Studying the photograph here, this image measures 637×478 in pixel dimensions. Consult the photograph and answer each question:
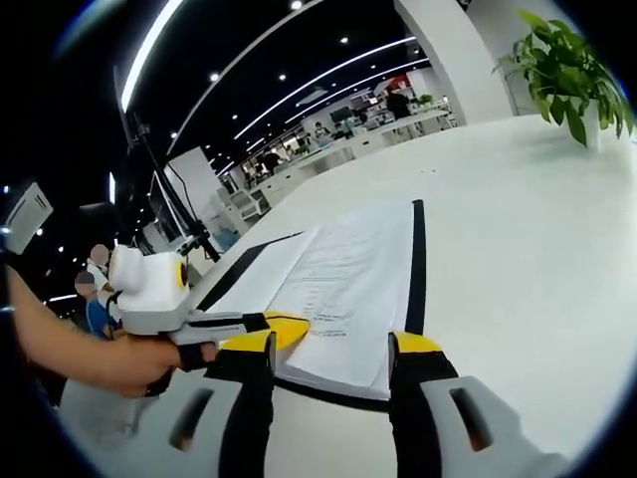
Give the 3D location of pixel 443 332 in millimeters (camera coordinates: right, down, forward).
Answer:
(92, 70, 139)

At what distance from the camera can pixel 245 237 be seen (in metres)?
0.749

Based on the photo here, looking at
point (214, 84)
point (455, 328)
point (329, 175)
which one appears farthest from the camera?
point (214, 84)

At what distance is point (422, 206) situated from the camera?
313 mm

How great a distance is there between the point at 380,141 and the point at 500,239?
2.237 m

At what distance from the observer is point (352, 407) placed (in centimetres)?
12.1

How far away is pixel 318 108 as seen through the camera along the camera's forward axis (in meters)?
5.493

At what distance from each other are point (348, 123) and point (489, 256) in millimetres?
6059

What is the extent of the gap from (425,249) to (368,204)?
0.725 feet

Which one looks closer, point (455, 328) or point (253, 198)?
point (455, 328)

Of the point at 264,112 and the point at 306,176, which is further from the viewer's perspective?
the point at 264,112

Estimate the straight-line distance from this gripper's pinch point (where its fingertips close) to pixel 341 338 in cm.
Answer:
5.1

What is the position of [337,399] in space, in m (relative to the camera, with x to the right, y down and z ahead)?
(0.008, 0.122, 0.132)

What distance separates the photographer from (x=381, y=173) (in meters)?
0.584

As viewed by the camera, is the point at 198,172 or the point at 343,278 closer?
the point at 343,278

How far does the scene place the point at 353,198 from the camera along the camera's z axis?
505 millimetres

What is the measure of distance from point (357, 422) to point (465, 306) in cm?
12.6

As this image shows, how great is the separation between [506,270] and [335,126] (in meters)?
6.264

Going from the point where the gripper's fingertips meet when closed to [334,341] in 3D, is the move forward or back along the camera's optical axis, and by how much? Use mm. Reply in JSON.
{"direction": "forward", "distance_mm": 46}

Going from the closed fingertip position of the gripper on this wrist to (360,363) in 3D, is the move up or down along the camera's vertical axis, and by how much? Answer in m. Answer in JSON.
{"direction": "down", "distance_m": 0.029}

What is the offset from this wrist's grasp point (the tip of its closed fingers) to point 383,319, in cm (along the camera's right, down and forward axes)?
(4.4, 0.2, 4.2)

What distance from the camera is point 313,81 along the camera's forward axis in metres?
4.100

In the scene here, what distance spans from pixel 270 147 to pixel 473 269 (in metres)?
6.076

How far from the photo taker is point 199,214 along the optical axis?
3818 millimetres

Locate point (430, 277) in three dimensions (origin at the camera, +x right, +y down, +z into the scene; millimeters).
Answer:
(104, 34, 193)

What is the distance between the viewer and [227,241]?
3.778 meters

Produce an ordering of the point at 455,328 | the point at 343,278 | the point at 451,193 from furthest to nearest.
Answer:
the point at 451,193
the point at 343,278
the point at 455,328
